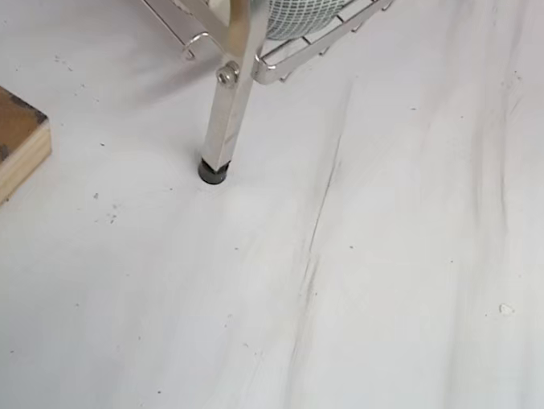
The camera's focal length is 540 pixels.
<question>how far away is the spot at pixel (482, 386) from the camera in this shot
Reply in plain English.</question>
<answer>Roughly 30.2 centimeters from the viewpoint.</answer>
<question>how far away is the spot at pixel (6, 352) from the camera in this shot
Reply in plain English.</question>
<answer>Roughly 25.1 centimeters from the viewpoint.</answer>
<question>how far away is the spot at pixel (300, 181) from the camera in this shot
Reply in plain English.</question>
<answer>Roughly 33.2 centimeters from the viewpoint.</answer>
<question>how far away is the spot at pixel (342, 193) from the camera in this shot
Reply in plain English.</question>
<answer>Roughly 33.6 centimeters from the viewpoint.</answer>
<question>how far away is the spot at pixel (311, 106) from the camera in this shot
Reply in plain English.</question>
<answer>Roughly 36.1 centimeters from the viewpoint.</answer>
<question>how far away is the spot at pixel (4, 32) from the camera in this shot
Reply in plain English.</question>
<answer>Roughly 32.3 centimeters from the viewpoint.</answer>
<question>is the spot at pixel (181, 283) further away than 19 centimeters from cam</question>
<answer>yep</answer>
<question>Checking: how far is the spot at pixel (181, 283) from the spot at pixel (482, 386)? Reply in plain English.</question>
<answer>Straight line: 17.8 centimeters.</answer>
